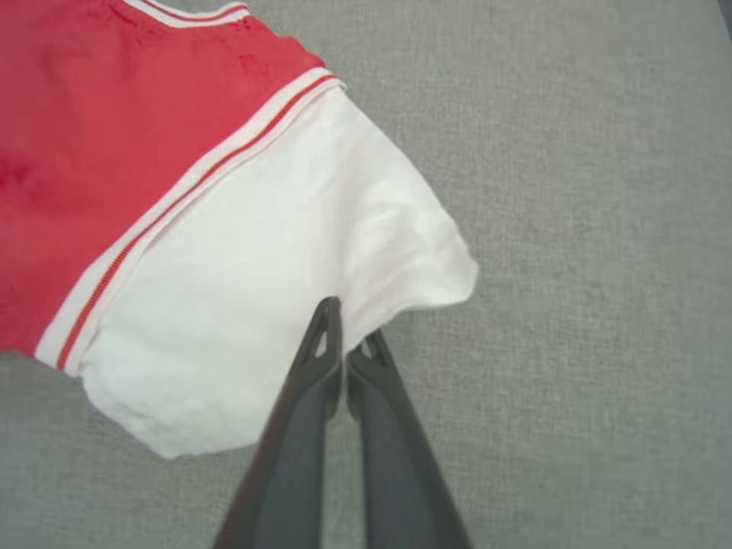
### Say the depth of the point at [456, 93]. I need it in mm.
200 millimetres

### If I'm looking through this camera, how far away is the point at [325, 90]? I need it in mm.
161 millimetres

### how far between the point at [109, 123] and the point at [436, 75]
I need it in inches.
6.6 inches

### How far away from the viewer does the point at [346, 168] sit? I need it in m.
0.148 metres

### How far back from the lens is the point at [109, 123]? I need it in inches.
6.4 inches

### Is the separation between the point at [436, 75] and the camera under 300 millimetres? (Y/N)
Y

